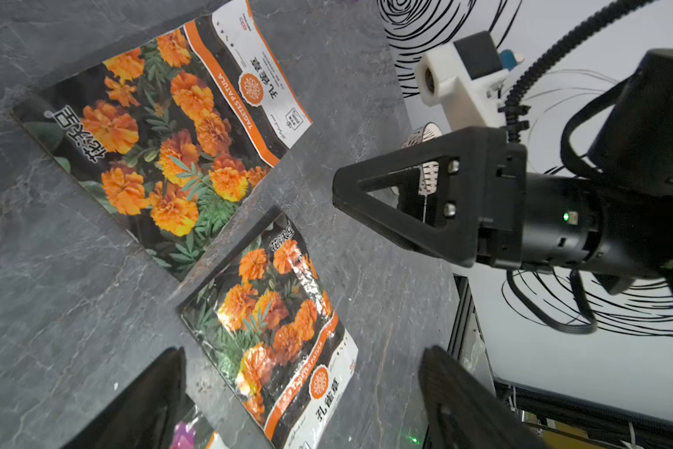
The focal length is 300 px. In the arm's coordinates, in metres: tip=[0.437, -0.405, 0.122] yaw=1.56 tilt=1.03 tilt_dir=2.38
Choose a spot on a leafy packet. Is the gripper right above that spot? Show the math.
Leafy packet: at (262, 321)
Where the gripper would land: (155, 312)
Offset right in the image ≈ 0.078 m
Offset up in the image ≈ -0.015 m
Image right, in the arm's axes = (cos(yaw), sin(yaw)) = (cos(1.56), sin(1.56)) = (0.011, 1.000)
Image up, in the arm's axes = (-sin(yaw), cos(yaw)) = (-1.000, 0.011)
Move = offset right × image right + offset up × image up = 0.078 × (0.011, 1.000) + (-0.015) × (-1.000, 0.011) = (0.016, 0.078) m
New position = tip + move = (0.437, -0.405) + (0.016, 0.078) = (0.453, -0.327) m
Distance to move = √(0.016² + 0.078²) = 0.080 m
Lined up (within 0.02 m)? 0.080 ≥ 0.02, so no
